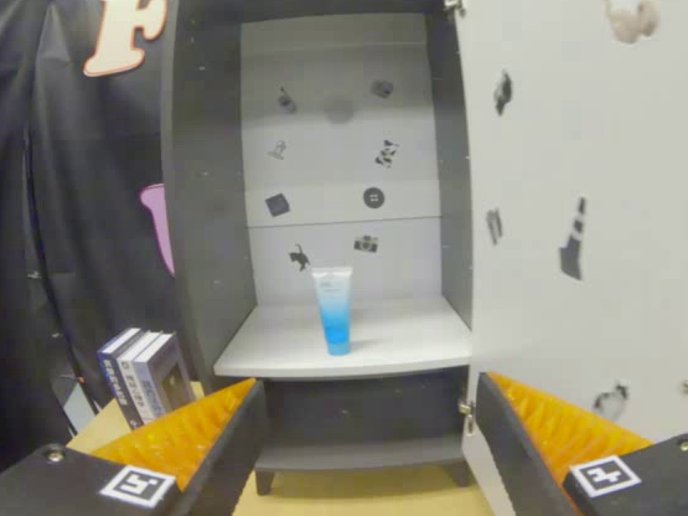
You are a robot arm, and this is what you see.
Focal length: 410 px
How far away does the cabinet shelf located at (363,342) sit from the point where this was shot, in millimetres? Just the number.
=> 544
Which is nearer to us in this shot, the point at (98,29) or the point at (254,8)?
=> point at (254,8)
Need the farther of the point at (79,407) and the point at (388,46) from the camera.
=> point at (79,407)
